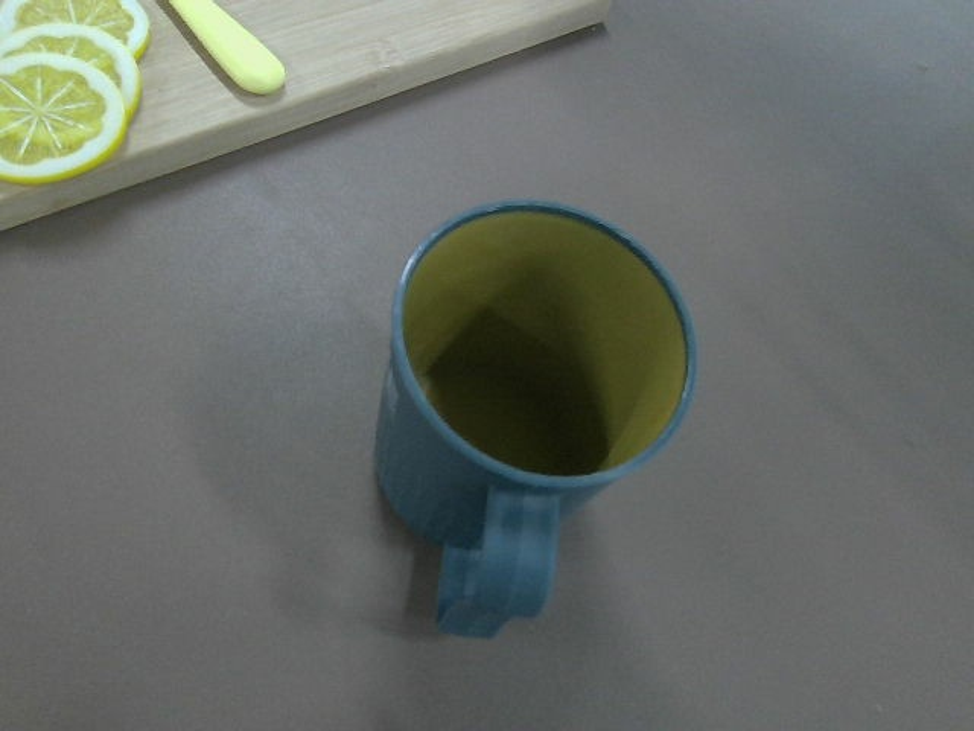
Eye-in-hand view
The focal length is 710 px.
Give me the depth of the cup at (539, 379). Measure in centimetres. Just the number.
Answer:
27.2
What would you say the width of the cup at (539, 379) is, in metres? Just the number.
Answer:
0.064
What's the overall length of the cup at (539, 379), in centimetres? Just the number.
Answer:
11.7
